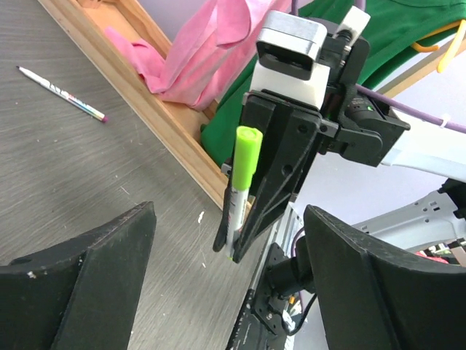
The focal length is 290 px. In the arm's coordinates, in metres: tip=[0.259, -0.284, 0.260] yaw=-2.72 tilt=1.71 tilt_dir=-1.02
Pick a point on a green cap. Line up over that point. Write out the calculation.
Green cap: at (248, 144)
Spot straight below the gripper: (43, 340)
Gap right in the picture ≈ -0.016 m (as if seen from straight overhead; perspective puts the point's pixel right of the landing spot)
Gap up in the picture ≈ 0.011 m
Picture right, in the arm's axes = (cos(yaw), sin(yaw)) = (cos(-2.72), sin(-2.72)) = (-0.912, -0.409)
Picture up, in the arm's axes = (-sin(yaw), cos(yaw)) = (0.409, -0.912)
Move = gap right × picture right + gap up × picture up = -0.016 × (-0.912, -0.409) + 0.011 × (0.409, -0.912) = (0.019, -0.003) m
New position = tip + move = (0.259, -0.284) + (0.019, -0.003) = (0.278, -0.287) m
Length of the move = √(0.019² + (-0.003)²) = 0.019 m
Lined up to begin with (within 0.02 m)? 0.019 < 0.02, so yes
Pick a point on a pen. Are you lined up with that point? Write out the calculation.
Pen: at (44, 83)
Spot straight below the gripper: (43, 340)
Gap right in the picture ≈ -0.157 m
Gap up in the picture ≈ 0.291 m
Picture right, in the arm's axes = (cos(yaw), sin(yaw)) = (cos(-2.72), sin(-2.72)) = (-0.912, -0.409)
Picture up, in the arm's axes = (-sin(yaw), cos(yaw)) = (0.409, -0.912)
Move = gap right × picture right + gap up × picture up = -0.157 × (-0.912, -0.409) + 0.291 × (0.409, -0.912) = (0.262, -0.201) m
New position = tip + move = (0.259, -0.284) + (0.262, -0.201) = (0.521, -0.485) m
Length of the move = √(0.262² + (-0.201)²) = 0.330 m
Lined up (within 0.02 m)? 0.330 ≥ 0.02, so no
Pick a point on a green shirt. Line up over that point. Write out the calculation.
Green shirt: at (398, 22)
Spot straight below the gripper: (43, 340)
Gap right in the picture ≈ 0.150 m
Gap up in the picture ≈ 0.337 m
Picture right, in the arm's axes = (cos(yaw), sin(yaw)) = (cos(-2.72), sin(-2.72)) = (-0.912, -0.409)
Picture up, in the arm's axes = (-sin(yaw), cos(yaw)) = (0.409, -0.912)
Move = gap right × picture right + gap up × picture up = 0.150 × (-0.912, -0.409) + 0.337 × (0.409, -0.912) = (0.001, -0.369) m
New position = tip + move = (0.259, -0.284) + (0.001, -0.369) = (0.260, -0.653) m
Length of the move = √(0.001² + (-0.369)²) = 0.369 m
Lined up to begin with (within 0.02 m)? 0.369 ≥ 0.02, so no
